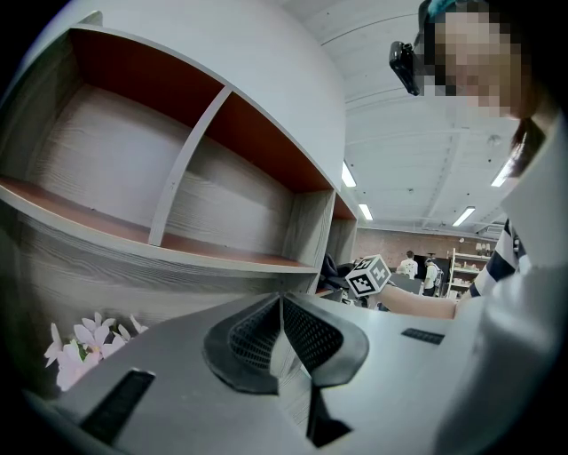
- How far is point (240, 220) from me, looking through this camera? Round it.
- Roughly 0.30 metres.
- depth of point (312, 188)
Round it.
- Roughly 0.36 metres.
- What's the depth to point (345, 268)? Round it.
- Roughly 0.41 metres.
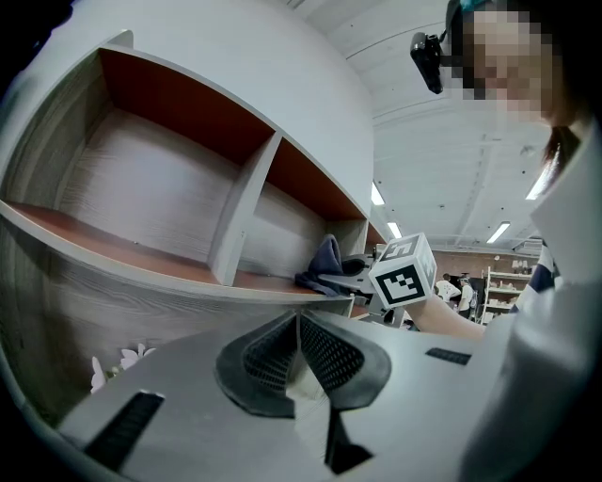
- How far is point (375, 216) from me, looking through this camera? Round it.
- Roughly 3.48 metres.
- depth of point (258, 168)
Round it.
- Roughly 0.16 metres.
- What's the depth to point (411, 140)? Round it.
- Roughly 1.30 metres.
